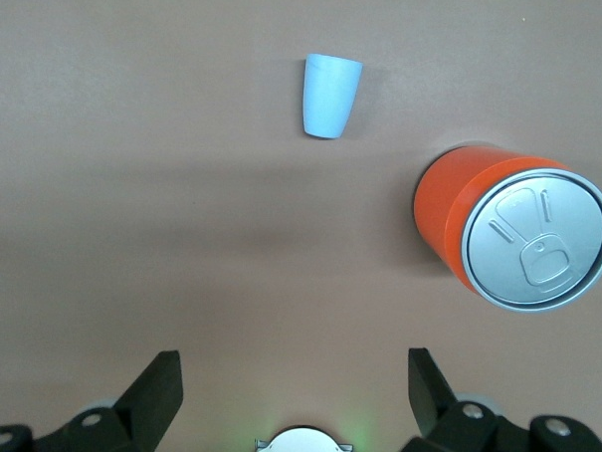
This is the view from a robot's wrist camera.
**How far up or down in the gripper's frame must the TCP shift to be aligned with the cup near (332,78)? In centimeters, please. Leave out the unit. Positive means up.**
+19.8

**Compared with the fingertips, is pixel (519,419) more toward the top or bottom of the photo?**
bottom

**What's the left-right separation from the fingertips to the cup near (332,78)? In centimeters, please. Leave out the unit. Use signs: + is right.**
+3.0

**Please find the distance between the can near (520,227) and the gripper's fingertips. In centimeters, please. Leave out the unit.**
34.3

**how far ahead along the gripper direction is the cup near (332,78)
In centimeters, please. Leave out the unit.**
36.6

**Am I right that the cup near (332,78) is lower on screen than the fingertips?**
no

